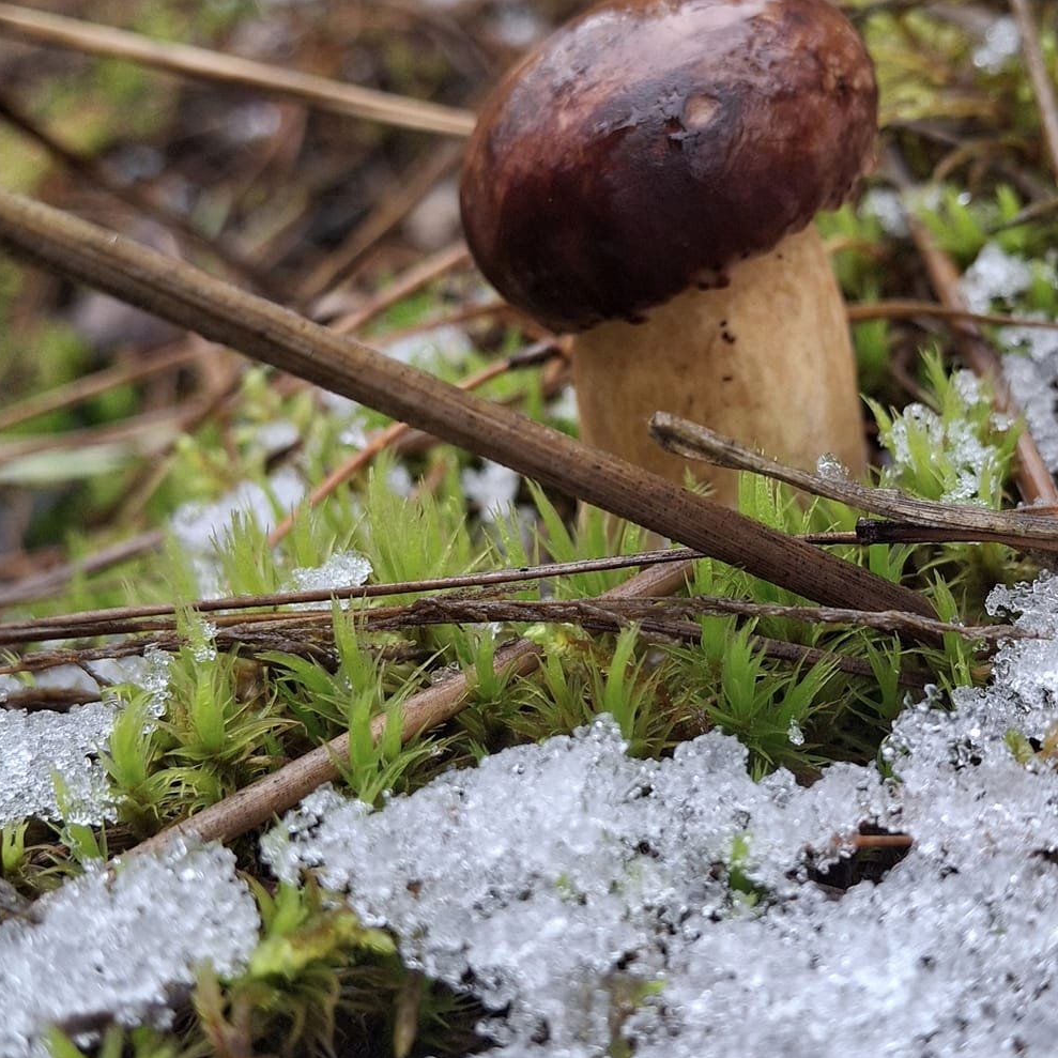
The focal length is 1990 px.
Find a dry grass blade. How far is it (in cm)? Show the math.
Pixel: (414, 724)
Endpoints: (129, 856), (686, 562)
Size in pixels = √((686 - 129)² + (856 - 562)²) = 630 px
True size ≈ 5.5 cm
Distance = focal length × true size / size in pixels = 1990 × 5.5 / 630 = 17.4 cm
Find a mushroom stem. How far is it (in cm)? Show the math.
Pixel: (732, 367)
Endpoints: (580, 400), (849, 341)
Size in pixels = √((849 - 580)² + (400 - 341)²) = 275 px
True size ≈ 2.8 cm
Distance = focal length × true size / size in pixels = 1990 × 2.8 / 275 = 20.3 cm
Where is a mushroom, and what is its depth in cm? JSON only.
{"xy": [684, 212], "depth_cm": 18.7}
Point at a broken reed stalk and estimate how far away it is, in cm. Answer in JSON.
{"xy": [1045, 106], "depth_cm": 23.8}
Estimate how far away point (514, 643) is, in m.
0.185
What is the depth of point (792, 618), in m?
0.182
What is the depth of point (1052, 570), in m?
0.189
